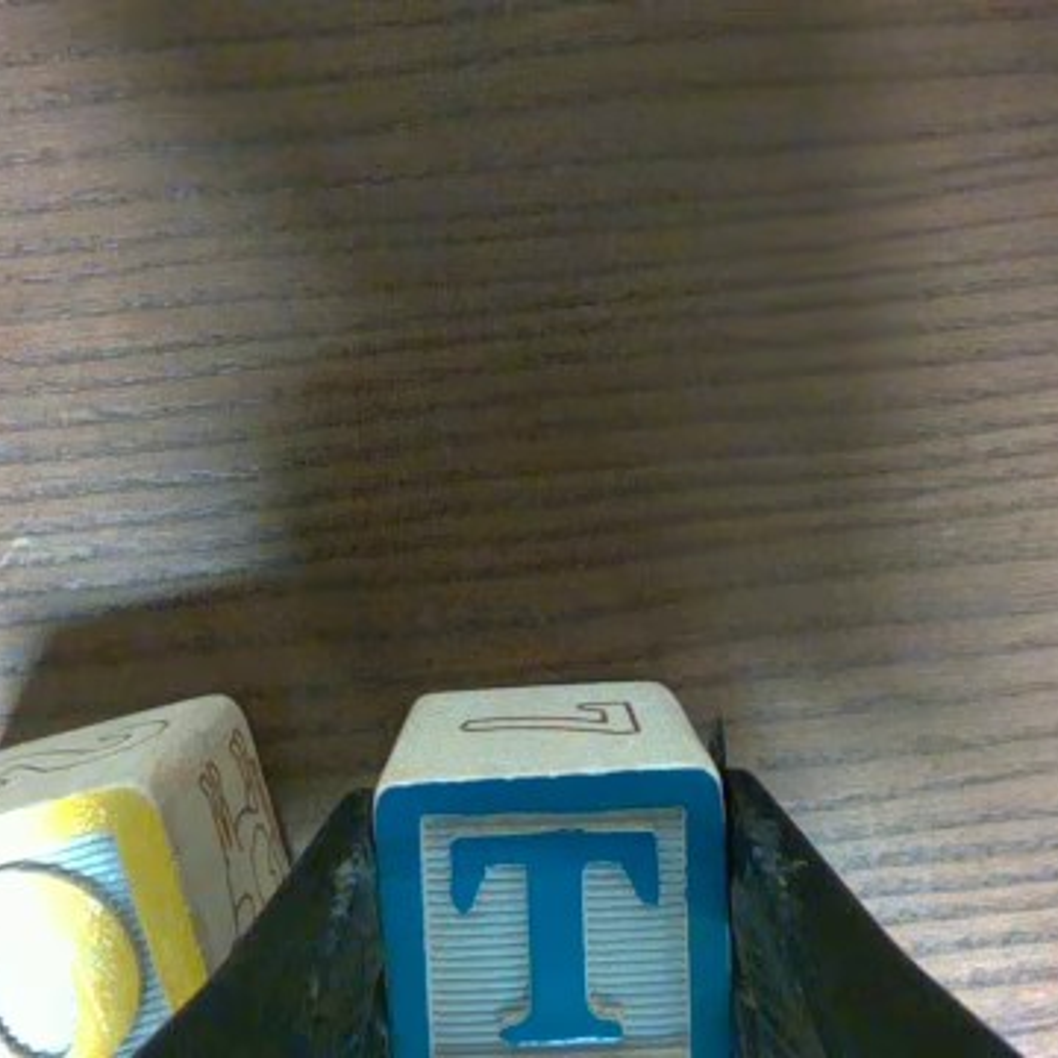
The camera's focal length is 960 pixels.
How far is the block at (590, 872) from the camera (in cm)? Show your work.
Real size ≈ 2.8 cm
Endpoints: (380, 881), (723, 867)
Size in pixels = √((723 − 380)² + (881 − 867)²) = 343 px
Distance = focal length × real size ÷ size in pixels = 960 × 2.8 ÷ 343 = 7.8 cm
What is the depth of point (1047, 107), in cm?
10.8
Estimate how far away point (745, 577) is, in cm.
11.1
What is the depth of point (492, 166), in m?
0.106
